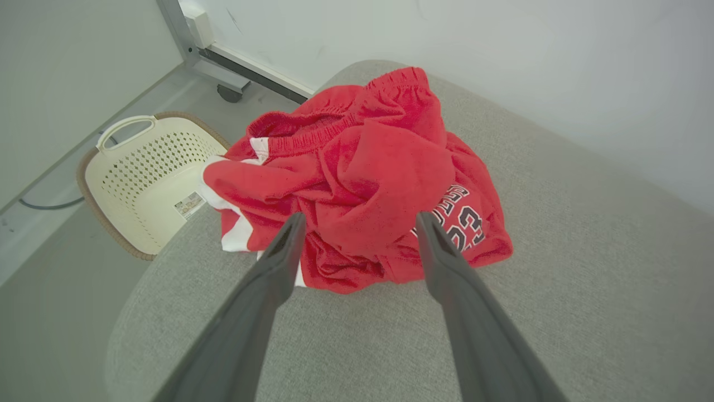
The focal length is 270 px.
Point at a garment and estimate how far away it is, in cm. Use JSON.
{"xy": [362, 156], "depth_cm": 16.0}
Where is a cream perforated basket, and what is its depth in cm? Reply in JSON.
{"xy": [151, 173], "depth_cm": 60.5}
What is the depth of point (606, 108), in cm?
43.5
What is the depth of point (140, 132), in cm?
53.9
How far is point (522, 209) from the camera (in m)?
0.287
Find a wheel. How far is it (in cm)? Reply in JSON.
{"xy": [230, 95], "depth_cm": 75.1}
